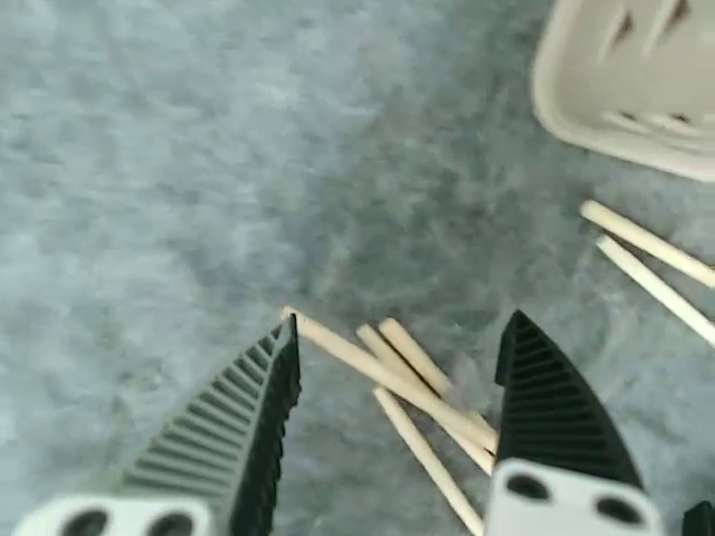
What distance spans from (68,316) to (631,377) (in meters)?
0.177

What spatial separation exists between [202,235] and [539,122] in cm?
10.1

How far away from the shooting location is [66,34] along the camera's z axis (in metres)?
0.123

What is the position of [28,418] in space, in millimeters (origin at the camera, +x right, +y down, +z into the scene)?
(-93, 42, 143)

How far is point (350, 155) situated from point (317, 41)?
3.0 centimetres

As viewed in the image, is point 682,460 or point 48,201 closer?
point 48,201

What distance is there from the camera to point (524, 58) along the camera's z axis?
143 millimetres

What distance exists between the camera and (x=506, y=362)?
0.111m

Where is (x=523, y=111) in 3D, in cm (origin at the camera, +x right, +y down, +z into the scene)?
(4.8, -4.6, 14.6)

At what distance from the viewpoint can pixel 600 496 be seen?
74 millimetres

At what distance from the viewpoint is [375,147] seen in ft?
0.465

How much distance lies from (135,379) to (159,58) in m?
0.087

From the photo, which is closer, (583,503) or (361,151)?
(583,503)

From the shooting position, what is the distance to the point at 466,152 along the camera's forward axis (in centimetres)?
14.6

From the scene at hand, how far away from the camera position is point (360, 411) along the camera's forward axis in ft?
0.519

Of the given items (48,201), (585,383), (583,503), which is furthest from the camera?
(48,201)

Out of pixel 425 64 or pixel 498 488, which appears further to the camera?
pixel 425 64

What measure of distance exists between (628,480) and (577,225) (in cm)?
9.4

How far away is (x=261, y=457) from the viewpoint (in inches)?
3.61

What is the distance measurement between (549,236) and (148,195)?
11.7 cm

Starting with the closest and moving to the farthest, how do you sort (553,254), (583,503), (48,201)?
(583,503) < (48,201) < (553,254)

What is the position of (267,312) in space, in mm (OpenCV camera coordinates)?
(-26, 12, 147)

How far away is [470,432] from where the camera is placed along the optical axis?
0.164m
